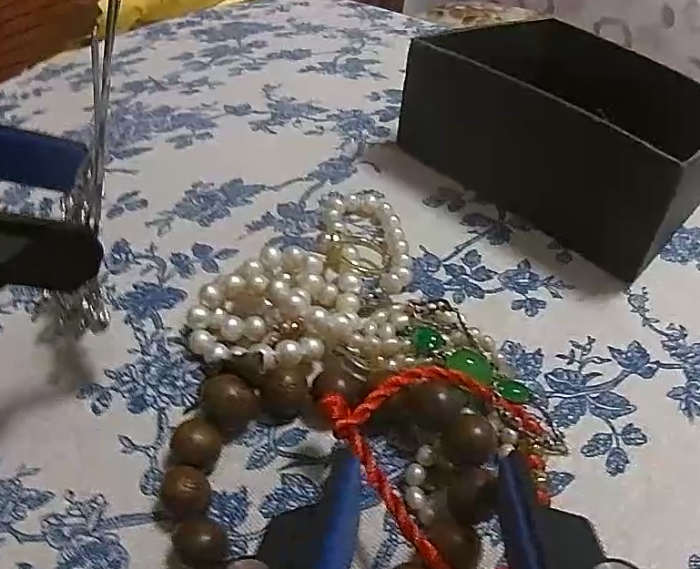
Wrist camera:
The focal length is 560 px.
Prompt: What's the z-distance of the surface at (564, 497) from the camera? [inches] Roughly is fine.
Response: 5 inches

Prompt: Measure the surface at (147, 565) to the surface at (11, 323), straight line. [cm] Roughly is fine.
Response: 10 centimetres

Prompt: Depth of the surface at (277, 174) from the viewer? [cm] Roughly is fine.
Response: 24 centimetres

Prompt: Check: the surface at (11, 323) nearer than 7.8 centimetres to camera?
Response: no

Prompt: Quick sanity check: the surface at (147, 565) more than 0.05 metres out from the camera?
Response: yes

